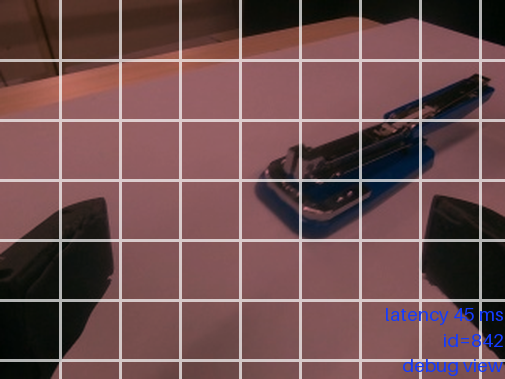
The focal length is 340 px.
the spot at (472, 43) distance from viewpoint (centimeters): 47
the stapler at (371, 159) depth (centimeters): 22
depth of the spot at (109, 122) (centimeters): 26
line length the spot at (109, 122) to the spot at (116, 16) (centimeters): 128
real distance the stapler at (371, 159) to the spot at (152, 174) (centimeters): 14
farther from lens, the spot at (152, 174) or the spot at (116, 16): spot at (116, 16)
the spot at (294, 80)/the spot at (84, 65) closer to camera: spot at (294, 80)
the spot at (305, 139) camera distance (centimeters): 27
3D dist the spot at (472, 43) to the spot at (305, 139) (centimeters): 36
